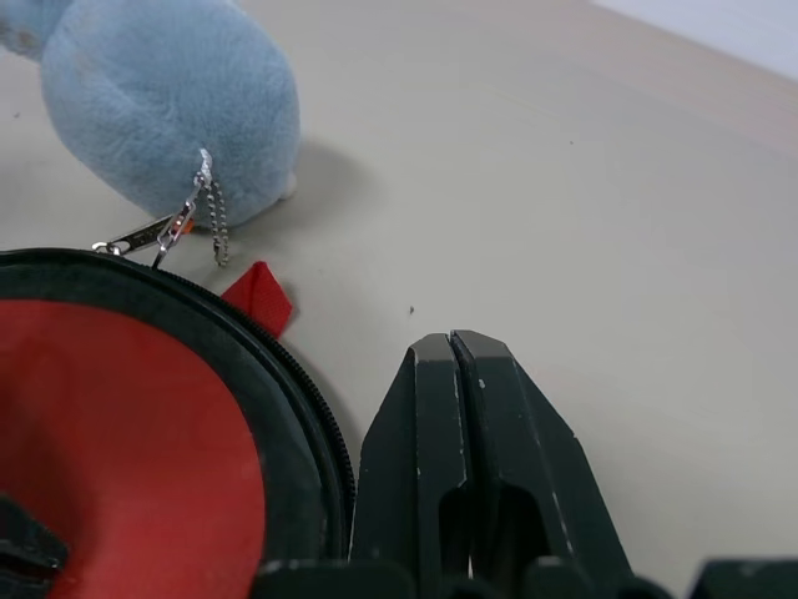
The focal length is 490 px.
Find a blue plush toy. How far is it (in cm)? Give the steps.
Pixel: (176, 107)
Endpoints: (48, 113), (299, 113)
Apparent span = 299 − 48 = 251 px
Real span ≈ 8.0 cm
Depth = focal length × real span / apparent span = 490 × 8.0 / 251 = 15.6 cm
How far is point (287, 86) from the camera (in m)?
0.166
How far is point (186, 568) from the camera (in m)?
0.114
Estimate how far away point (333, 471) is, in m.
0.126
